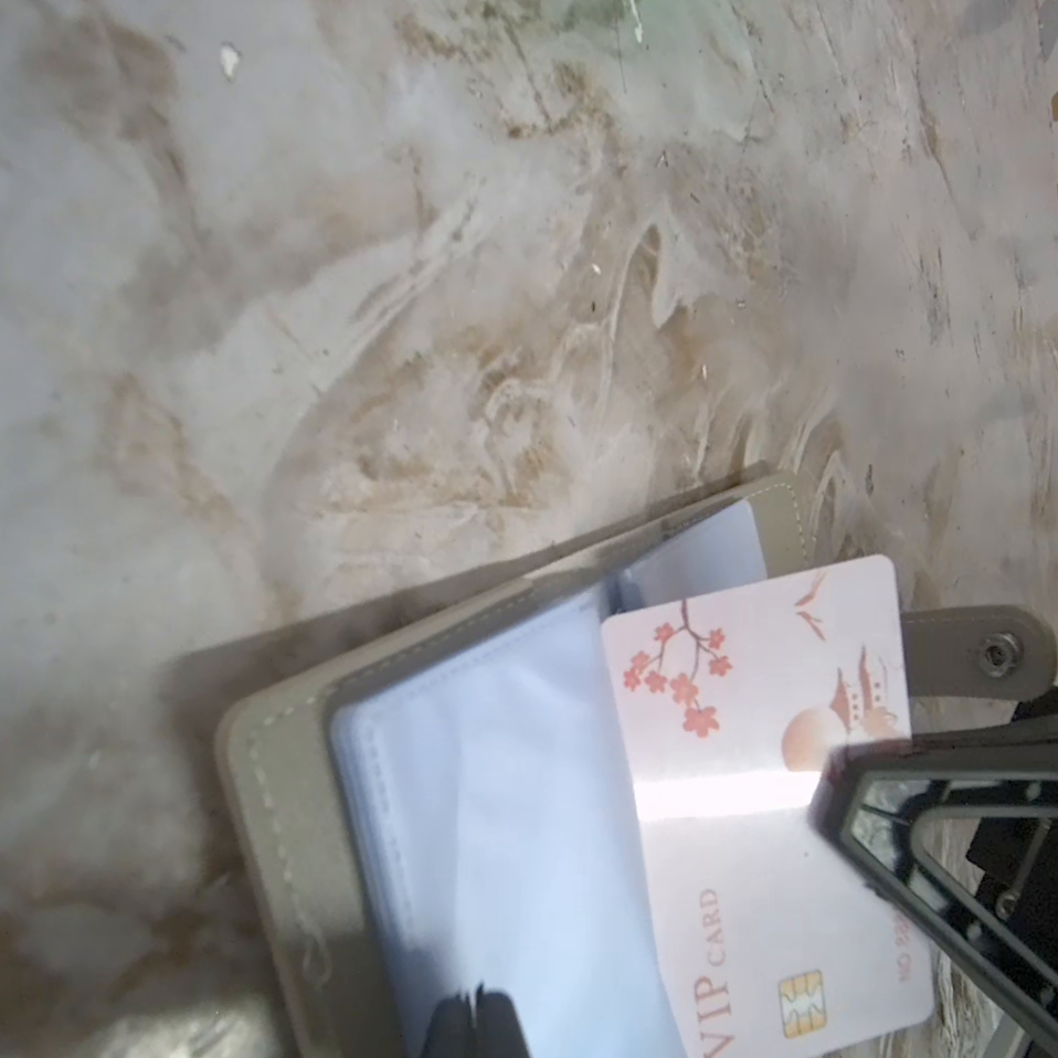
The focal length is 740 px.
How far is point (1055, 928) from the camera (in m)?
0.146
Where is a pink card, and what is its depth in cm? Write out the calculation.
Location: (761, 677)
Edges: (745, 586), (828, 1052)
Span in the image = √((828 - 745)² + (1052 - 586)²) = 473 px
True span ≈ 8.5 cm
Depth = focal length × true span / span in the image = 740 × 8.5 / 473 = 13.3 cm
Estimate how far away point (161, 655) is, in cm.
8.8
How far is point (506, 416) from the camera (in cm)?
12.9
